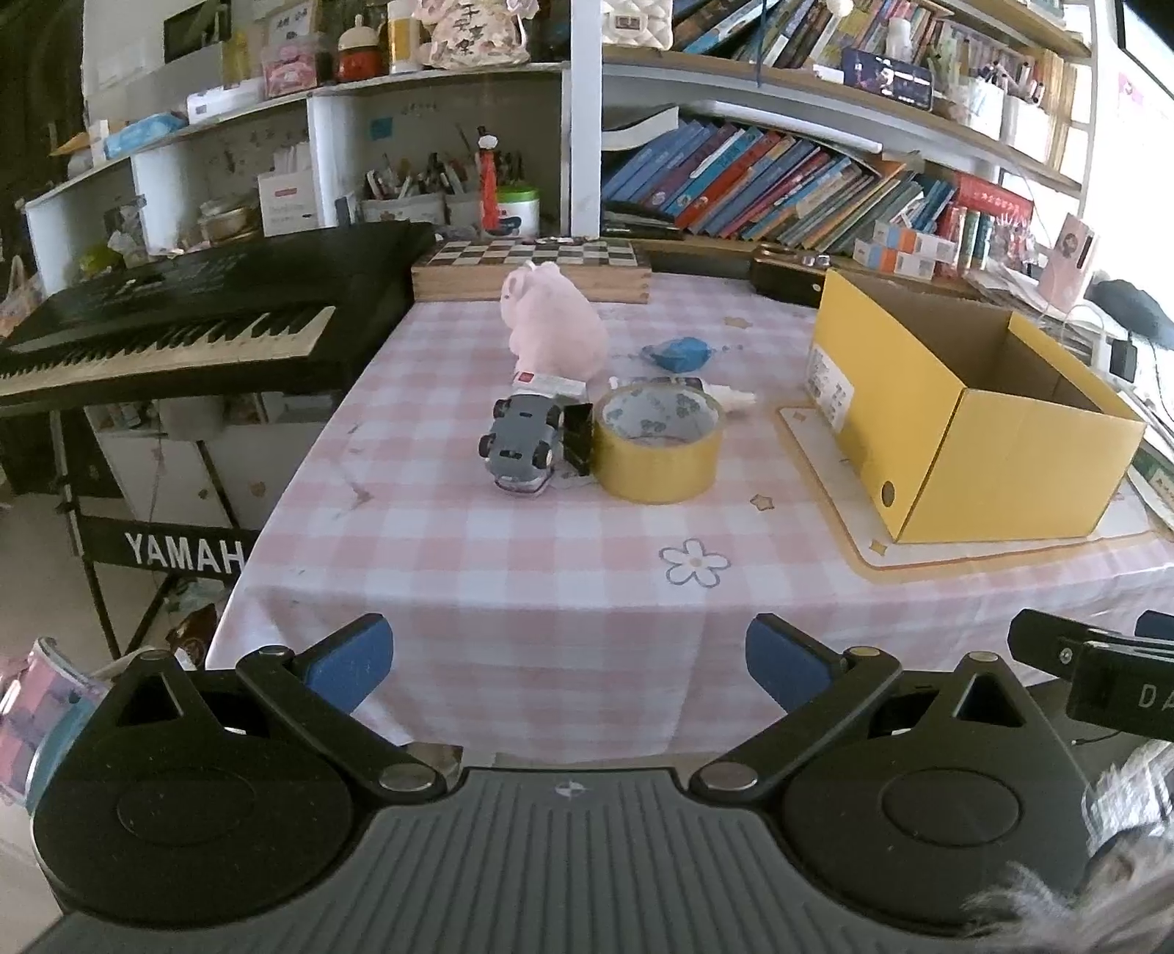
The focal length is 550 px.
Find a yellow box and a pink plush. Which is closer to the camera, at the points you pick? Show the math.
Yellow box: at (972, 428), depth: about 25.4 cm
Pink plush: at (560, 336), depth: about 42.1 cm
Depths: 25.4 < 42.1
Answer: yellow box
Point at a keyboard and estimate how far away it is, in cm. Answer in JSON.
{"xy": [287, 312], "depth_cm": 57.9}
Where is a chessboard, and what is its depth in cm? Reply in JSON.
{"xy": [605, 269], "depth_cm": 60.6}
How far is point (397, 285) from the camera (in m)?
0.606
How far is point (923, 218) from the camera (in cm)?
72.0
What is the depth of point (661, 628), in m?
0.289
